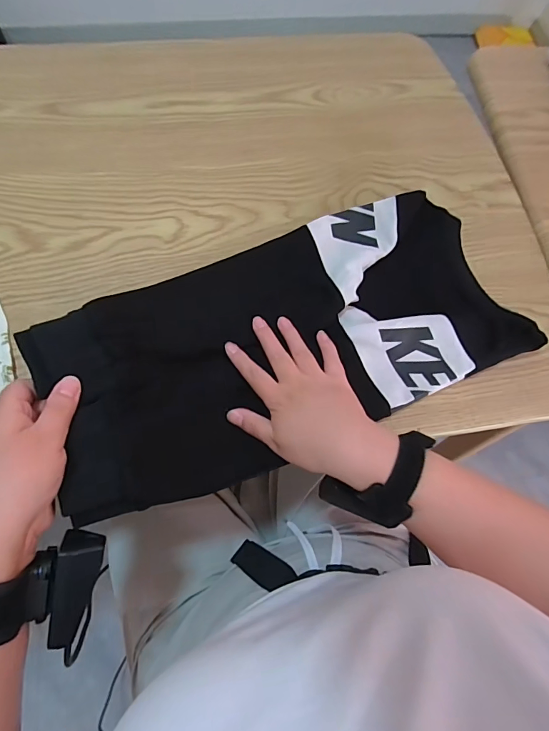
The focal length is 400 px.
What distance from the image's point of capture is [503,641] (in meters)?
0.190

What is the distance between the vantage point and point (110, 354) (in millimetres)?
329

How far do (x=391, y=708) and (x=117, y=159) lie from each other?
551mm

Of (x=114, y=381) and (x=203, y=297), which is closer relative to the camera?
(x=114, y=381)

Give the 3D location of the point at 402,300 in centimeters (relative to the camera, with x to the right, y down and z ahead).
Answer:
(13.7, -7.0, 43.1)

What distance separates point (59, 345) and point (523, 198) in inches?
22.00

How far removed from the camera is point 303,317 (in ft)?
1.312

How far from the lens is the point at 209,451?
0.349 m

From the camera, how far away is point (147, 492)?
316 mm

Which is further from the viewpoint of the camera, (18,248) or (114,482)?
(18,248)

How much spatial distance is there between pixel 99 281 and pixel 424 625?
1.321 ft

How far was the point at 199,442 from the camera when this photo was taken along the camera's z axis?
34.7cm

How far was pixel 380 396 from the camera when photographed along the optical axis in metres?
0.381

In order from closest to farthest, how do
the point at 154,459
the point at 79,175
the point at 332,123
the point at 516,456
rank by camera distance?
the point at 154,459 < the point at 79,175 < the point at 332,123 < the point at 516,456

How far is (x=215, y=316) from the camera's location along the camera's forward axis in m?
0.391

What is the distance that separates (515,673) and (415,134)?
575 mm

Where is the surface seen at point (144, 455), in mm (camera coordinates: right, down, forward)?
(-105, 73, 320)

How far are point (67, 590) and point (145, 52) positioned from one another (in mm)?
666

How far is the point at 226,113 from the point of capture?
51.8 cm

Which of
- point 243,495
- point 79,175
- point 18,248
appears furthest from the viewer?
point 243,495

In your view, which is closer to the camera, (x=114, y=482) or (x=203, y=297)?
(x=114, y=482)

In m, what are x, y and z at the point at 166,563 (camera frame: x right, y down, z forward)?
(-0.138, 0.253, 0.508)

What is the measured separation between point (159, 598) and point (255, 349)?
0.343 m
